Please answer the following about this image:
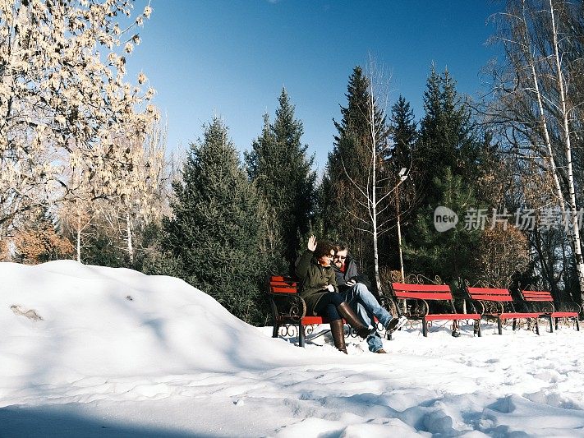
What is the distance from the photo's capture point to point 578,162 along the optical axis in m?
19.7

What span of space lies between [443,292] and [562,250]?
19.4 meters

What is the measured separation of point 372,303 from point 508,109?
12746 millimetres

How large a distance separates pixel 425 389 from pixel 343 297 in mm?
3100

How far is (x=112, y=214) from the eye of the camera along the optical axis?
76.9ft

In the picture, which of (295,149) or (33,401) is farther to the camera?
(295,149)

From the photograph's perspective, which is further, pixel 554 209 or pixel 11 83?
pixel 554 209

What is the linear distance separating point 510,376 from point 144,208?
7782 millimetres

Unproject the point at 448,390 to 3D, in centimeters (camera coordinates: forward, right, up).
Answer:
(311, 104, -114)

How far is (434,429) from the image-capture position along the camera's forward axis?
2.18 m

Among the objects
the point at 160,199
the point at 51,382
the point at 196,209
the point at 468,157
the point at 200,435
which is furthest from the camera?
the point at 160,199

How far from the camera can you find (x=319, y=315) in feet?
20.0

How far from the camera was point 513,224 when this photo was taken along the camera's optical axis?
16.8 m

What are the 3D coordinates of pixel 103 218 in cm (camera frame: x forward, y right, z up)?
(2596, -1050, 5)

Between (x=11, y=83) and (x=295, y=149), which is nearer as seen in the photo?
(x=11, y=83)

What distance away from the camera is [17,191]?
8949 millimetres

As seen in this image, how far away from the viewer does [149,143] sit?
89.1 ft

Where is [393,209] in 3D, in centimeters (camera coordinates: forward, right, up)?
(2028, 437, 43)

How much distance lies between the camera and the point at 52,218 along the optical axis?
78.0 ft

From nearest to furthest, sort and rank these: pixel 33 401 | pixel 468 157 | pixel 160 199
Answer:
pixel 33 401, pixel 468 157, pixel 160 199

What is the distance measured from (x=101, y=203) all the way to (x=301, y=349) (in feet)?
24.6

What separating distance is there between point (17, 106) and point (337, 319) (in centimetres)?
747

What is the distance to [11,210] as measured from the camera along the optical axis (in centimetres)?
1190
